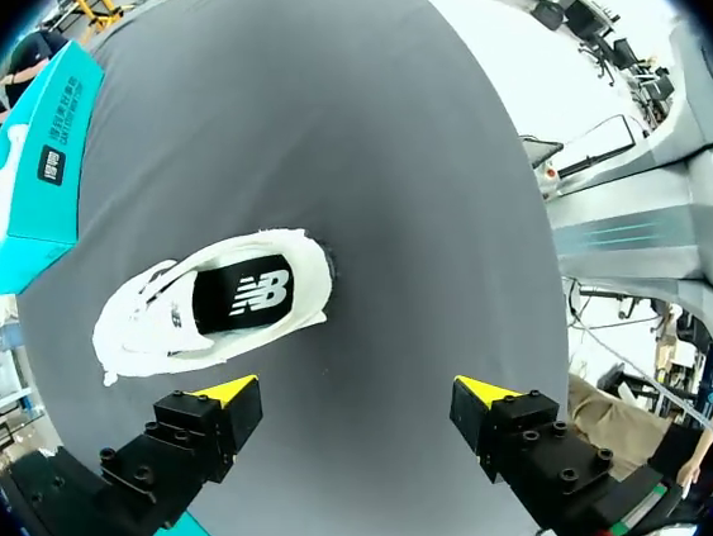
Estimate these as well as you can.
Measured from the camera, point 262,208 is 25.7 cm away.
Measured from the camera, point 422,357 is 27.4 cm away.
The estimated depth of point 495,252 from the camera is 29.1 cm.
